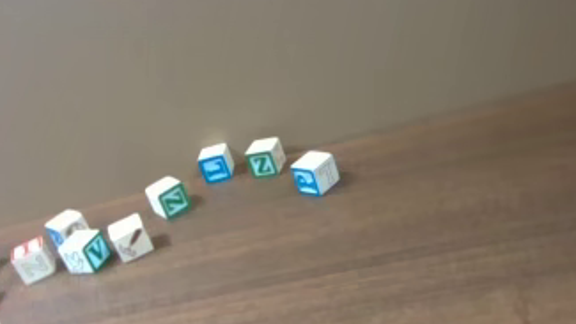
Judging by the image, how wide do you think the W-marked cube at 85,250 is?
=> 39 mm.
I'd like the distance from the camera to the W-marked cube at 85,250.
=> 523 mm.
